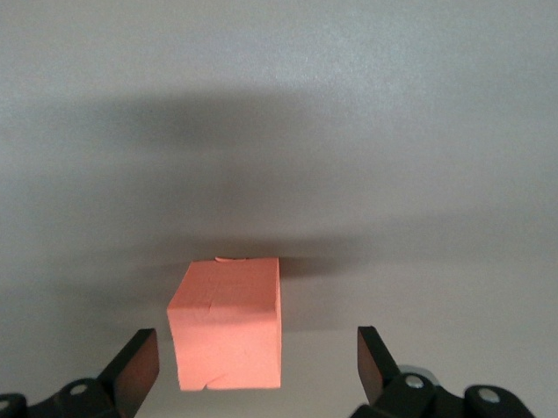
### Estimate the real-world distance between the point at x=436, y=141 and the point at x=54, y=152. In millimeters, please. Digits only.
251

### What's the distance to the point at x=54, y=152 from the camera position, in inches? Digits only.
8.8

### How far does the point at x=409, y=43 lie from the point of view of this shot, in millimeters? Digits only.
202

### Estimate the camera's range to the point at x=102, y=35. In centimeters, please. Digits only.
20.2

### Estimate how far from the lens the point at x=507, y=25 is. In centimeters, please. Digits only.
19.8

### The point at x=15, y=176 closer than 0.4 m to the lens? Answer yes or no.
yes

